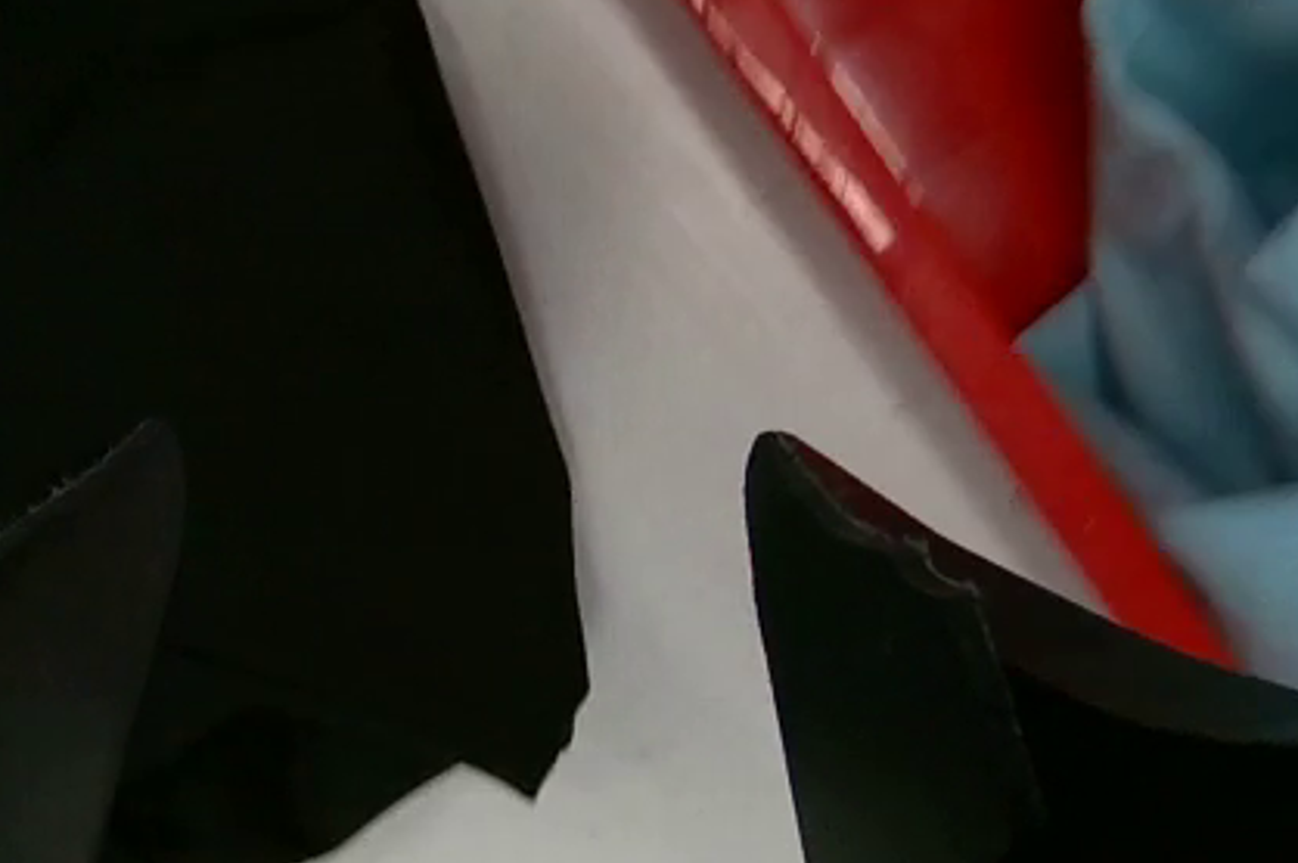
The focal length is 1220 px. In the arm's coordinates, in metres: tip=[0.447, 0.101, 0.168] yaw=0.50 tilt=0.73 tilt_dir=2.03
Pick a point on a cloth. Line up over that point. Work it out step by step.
Cloth: at (1274, 349)
Going straight down, the gripper lands at: (462, 296)
Gap right in the picture ~ 0.145 m
Gap up in the picture ~ 0.003 m
Picture right, in the arm's axes = (cos(yaw), sin(yaw)) = (cos(0.50), sin(0.50)) = (0.878, 0.479)
Picture up, in the arm's axes = (-sin(yaw), cos(yaw)) = (-0.479, 0.878)
Move = gap right * picture right + gap up * picture up = 0.145 * (0.878, 0.479) + 0.003 * (-0.479, 0.878) = (0.126, 0.072) m
New position = tip + move = (0.447, 0.101) + (0.126, 0.072) = (0.573, 0.173) m
Length of the move = sqrt(0.126**2 + 0.072**2) = 0.145 m
Lined up before moving (within 0.02 m)? 0.145 >= 0.02, so no
